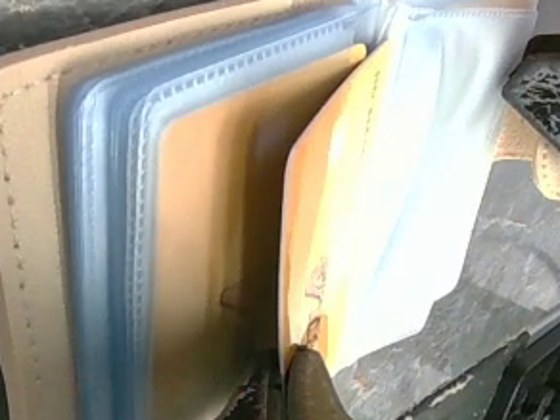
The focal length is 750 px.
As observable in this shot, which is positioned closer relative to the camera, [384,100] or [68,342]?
[68,342]

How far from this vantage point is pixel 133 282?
11.1 cm

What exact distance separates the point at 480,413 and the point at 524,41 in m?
0.217

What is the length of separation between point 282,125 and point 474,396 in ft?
0.824

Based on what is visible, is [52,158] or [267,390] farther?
[267,390]

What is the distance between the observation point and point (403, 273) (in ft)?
0.652

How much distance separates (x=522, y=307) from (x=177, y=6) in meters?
0.286

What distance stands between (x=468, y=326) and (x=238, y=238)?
186 mm

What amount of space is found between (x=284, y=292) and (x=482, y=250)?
0.151m

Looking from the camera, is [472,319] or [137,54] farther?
[472,319]

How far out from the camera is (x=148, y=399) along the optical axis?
0.124 metres

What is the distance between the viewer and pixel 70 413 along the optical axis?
0.111 meters

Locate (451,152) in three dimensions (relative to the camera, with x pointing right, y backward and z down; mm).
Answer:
(44, -193, -14)

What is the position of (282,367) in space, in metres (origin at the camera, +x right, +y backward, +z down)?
(0.001, -0.135, 0.029)

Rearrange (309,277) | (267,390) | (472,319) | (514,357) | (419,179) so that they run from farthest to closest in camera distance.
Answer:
(514,357)
(472,319)
(419,179)
(309,277)
(267,390)

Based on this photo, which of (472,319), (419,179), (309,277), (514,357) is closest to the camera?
(309,277)

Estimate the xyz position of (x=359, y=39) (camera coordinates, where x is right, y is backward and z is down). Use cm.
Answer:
(1.5, -14.0, -3.1)

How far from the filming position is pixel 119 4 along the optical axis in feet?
0.329

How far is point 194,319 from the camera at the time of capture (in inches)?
5.01

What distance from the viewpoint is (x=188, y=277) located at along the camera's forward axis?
0.122 m

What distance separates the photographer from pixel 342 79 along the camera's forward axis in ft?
0.455

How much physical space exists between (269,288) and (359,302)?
42 mm

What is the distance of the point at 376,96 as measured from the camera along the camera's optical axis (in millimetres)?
148
